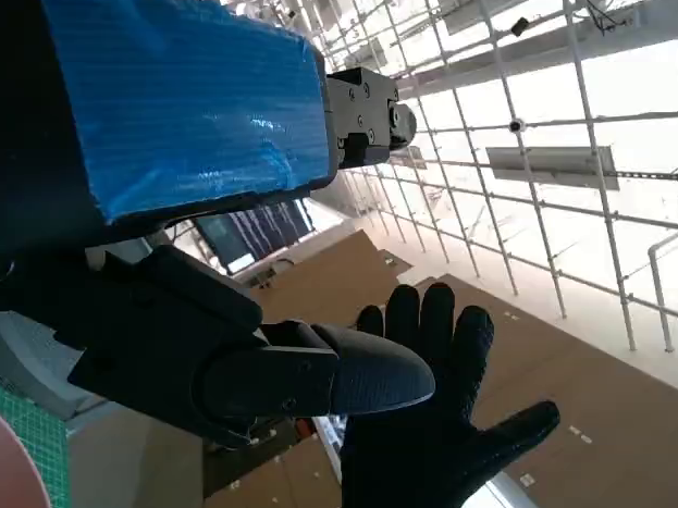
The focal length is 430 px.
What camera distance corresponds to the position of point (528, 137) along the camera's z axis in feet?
10.036

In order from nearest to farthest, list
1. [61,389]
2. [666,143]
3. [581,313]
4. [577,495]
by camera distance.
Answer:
1. [61,389]
2. [577,495]
3. [666,143]
4. [581,313]

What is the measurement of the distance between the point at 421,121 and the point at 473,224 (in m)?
1.135

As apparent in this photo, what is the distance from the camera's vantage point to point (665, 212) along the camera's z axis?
7.945ft

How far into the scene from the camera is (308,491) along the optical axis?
2218mm

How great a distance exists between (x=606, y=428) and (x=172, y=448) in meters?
2.251

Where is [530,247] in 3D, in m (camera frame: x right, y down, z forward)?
(1.621, -0.055, 3.610)

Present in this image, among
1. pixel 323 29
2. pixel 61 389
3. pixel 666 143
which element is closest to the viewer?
pixel 61 389

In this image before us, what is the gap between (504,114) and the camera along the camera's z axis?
315.9 cm

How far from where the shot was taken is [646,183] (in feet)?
7.975

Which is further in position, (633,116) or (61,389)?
(633,116)

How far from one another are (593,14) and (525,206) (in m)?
1.600

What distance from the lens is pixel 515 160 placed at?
3282mm

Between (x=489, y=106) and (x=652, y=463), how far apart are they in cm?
252.3

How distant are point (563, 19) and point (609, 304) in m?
1.854

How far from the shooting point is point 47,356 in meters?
0.922

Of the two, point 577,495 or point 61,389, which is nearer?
point 61,389

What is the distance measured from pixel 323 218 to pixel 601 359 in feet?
11.810

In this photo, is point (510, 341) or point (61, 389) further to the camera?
point (510, 341)

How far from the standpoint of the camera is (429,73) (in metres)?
3.676

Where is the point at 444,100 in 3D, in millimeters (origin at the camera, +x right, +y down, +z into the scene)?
(922, -1340, 3726)

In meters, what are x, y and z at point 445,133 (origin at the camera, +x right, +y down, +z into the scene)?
(0.986, -1.116, 3.949)

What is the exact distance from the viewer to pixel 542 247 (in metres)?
3.477
